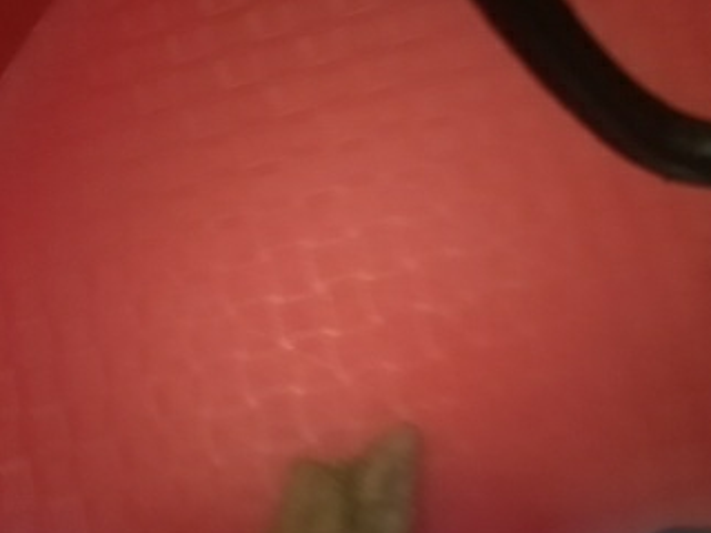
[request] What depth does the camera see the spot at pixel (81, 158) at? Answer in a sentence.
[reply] The spot at pixel (81, 158) sits about 0.136 m away.
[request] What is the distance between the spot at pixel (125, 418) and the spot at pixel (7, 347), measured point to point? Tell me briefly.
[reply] Just about 0.026 m.
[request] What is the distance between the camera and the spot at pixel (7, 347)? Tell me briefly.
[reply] About 0.128 m from the camera.
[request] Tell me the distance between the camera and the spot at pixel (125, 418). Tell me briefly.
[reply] About 0.125 m.
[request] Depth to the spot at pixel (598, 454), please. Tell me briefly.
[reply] Close to 0.123 m.
